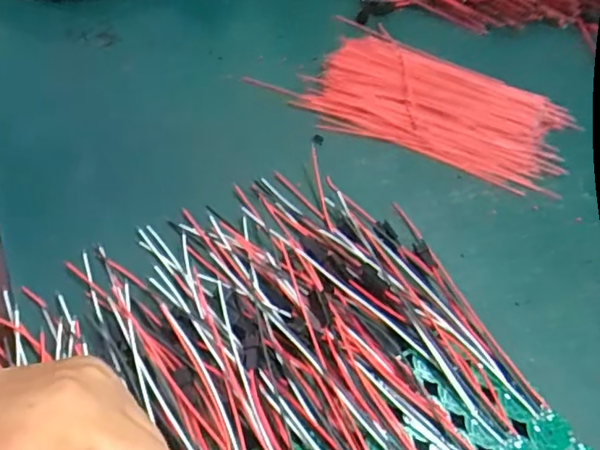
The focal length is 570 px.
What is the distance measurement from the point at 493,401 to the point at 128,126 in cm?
27.5

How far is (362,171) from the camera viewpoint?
0.36 meters

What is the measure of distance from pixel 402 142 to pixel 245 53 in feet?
0.44

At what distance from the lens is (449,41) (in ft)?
1.49

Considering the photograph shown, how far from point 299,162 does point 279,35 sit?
127 mm

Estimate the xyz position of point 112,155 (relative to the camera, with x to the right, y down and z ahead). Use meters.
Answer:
(-0.120, -0.044, 0.367)

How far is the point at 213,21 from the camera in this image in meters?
0.44

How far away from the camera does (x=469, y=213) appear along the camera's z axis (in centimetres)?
34.6

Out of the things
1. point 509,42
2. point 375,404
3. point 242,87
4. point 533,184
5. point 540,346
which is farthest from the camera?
point 509,42

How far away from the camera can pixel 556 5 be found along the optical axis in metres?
0.46

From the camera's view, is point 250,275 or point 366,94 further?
point 366,94

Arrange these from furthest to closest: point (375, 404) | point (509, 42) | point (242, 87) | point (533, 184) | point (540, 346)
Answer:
point (509, 42)
point (242, 87)
point (533, 184)
point (540, 346)
point (375, 404)

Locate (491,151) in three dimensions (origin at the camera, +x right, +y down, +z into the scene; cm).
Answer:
(12.4, -4.8, 37.2)

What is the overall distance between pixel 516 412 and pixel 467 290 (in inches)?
2.77

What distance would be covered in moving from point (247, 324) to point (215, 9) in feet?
0.92

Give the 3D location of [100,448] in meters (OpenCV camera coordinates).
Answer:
(-0.064, 0.072, 0.184)

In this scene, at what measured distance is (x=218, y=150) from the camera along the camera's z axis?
363mm

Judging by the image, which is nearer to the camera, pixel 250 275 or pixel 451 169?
pixel 250 275

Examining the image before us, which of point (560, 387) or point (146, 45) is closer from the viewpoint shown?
point (560, 387)

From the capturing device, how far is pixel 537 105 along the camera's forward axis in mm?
393

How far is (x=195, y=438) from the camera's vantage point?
0.788 ft

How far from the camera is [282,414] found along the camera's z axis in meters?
0.25

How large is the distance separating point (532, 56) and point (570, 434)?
0.30m
